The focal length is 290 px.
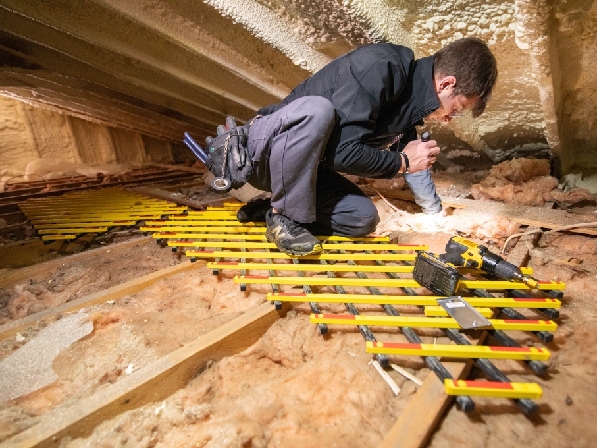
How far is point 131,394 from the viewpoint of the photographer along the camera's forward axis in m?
0.73

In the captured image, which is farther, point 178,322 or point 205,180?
point 205,180

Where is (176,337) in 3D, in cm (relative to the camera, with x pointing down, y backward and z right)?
(38, -96, -41)

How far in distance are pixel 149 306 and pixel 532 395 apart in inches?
47.7

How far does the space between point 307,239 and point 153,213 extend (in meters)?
1.41

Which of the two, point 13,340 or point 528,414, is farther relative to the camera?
point 13,340

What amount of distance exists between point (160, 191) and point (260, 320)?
2.41 m

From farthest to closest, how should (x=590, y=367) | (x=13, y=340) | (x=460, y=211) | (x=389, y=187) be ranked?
1. (x=389, y=187)
2. (x=460, y=211)
3. (x=13, y=340)
4. (x=590, y=367)

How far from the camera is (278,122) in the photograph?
126 cm

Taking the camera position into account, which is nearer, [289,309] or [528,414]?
[528,414]

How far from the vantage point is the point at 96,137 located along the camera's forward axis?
4.57 m

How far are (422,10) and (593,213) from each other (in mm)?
1523

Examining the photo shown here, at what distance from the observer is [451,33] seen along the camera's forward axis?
1.36 metres

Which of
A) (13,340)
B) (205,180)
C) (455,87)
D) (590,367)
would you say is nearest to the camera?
(590,367)

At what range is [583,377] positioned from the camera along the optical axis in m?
0.73

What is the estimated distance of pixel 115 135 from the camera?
4756 millimetres

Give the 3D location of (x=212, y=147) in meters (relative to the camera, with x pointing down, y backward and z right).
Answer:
(-0.38, -1.41, -0.42)

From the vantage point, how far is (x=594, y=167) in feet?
6.38

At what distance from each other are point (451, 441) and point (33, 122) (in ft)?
18.4

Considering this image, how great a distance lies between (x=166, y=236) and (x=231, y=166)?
622mm

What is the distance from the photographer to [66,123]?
4.23 metres

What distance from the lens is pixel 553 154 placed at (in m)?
1.89

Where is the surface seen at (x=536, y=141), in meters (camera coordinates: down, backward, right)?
(-0.54, -1.90, 1.56)
